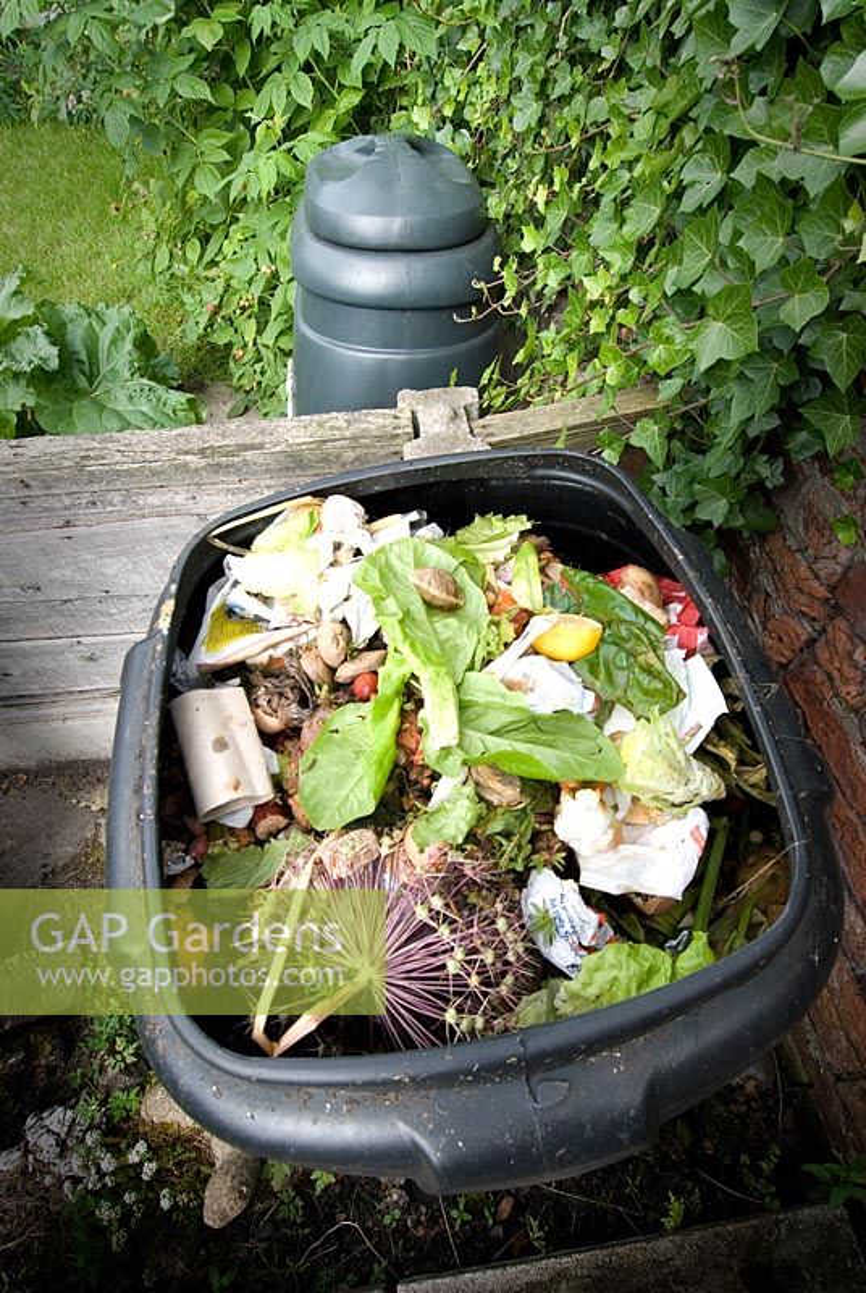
What's your best estimate of how long the black bin lid near (393, 194) is?
A: 0.80m B: 0.31m C: 0.50m
C
